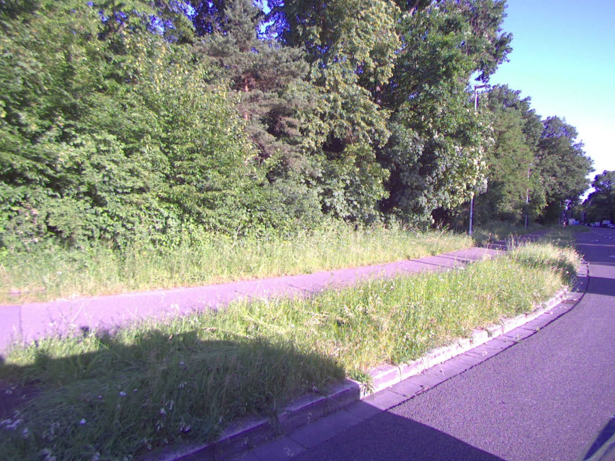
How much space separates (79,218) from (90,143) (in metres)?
1.48

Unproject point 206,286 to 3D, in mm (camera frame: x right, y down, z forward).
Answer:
(-1868, 998, 7197)

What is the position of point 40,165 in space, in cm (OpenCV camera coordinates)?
(-450, -107, 657)

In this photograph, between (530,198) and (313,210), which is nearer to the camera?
(313,210)

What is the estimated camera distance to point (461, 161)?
1711 centimetres

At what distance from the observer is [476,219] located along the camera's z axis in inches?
1008

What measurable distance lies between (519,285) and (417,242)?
7.56 metres

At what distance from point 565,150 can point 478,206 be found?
54208mm

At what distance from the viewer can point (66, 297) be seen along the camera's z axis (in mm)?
5977

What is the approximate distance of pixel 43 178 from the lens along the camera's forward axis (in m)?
7.17

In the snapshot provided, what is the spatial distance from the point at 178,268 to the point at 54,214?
2411 millimetres

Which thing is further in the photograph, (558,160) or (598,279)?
(558,160)

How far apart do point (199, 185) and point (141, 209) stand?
1.51 metres

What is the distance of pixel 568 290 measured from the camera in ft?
27.2

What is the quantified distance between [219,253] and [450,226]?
1901 centimetres

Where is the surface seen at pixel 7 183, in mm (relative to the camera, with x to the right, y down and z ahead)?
(-5457, -830, 7080)

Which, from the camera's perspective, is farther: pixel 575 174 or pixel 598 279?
pixel 575 174

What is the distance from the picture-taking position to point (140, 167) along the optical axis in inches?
343

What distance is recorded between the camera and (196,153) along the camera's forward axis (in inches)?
367

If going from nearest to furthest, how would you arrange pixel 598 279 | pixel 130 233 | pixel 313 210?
pixel 130 233
pixel 598 279
pixel 313 210

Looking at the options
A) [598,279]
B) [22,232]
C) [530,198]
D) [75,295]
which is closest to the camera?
[75,295]

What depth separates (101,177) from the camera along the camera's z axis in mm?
7448

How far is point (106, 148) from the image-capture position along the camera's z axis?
783cm
